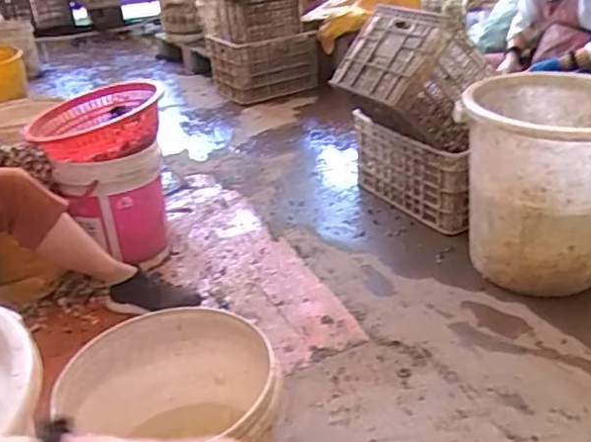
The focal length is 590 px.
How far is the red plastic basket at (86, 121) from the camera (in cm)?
167.2
